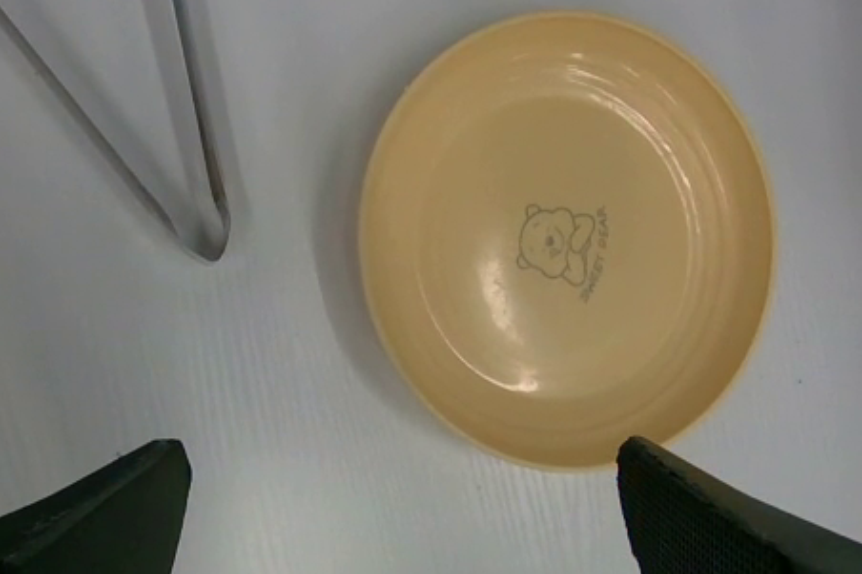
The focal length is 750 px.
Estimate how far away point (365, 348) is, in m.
0.327
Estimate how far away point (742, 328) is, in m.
0.350
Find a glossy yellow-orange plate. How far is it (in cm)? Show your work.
Location: (567, 237)
Opposite edges: (567, 14), (567, 468)
Apparent span = 468 - 14 = 454 px
Real span ≈ 19.7 cm
Depth = focal length × real span / apparent span = 750 × 19.7 / 454 = 32.5 cm
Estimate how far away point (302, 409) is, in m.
0.322
